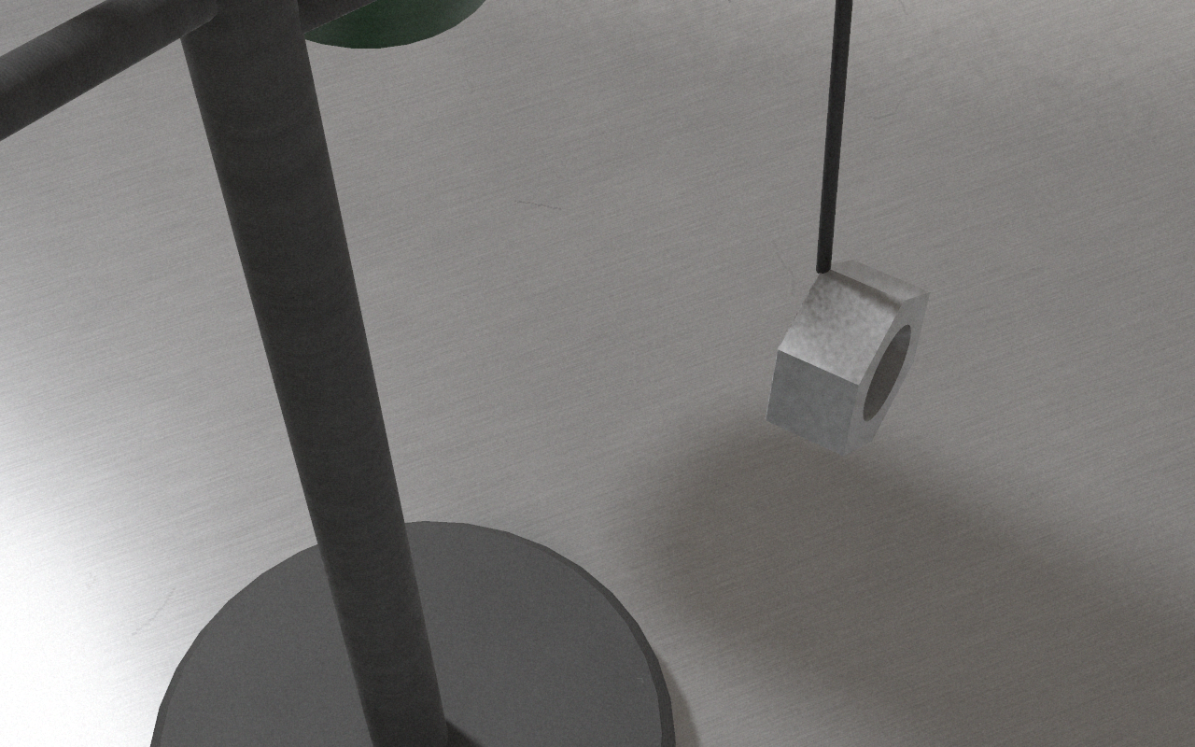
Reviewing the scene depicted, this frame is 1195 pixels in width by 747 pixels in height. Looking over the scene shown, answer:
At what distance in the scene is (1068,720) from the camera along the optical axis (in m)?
0.48

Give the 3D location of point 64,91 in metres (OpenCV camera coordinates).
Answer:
(-0.064, -0.034, 0.253)

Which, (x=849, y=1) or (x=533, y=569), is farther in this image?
(x=533, y=569)

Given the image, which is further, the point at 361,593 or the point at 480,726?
the point at 480,726

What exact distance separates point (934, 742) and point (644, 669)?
0.223 ft

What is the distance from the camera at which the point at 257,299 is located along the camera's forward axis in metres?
0.33

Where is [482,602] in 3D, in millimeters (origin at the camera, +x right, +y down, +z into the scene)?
(-27, 53, 483)

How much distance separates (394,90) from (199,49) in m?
0.32

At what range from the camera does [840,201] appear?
22.48 inches

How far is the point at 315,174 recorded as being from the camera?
308 mm

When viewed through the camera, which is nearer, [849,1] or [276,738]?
[849,1]

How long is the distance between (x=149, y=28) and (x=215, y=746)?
0.24 meters

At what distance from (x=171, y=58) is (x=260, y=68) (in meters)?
0.34

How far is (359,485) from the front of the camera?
0.37m

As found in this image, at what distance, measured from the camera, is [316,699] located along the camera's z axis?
1.542 feet

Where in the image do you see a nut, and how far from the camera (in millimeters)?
[846, 356], 386 millimeters

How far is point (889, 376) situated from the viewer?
0.41 m

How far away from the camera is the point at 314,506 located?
377mm
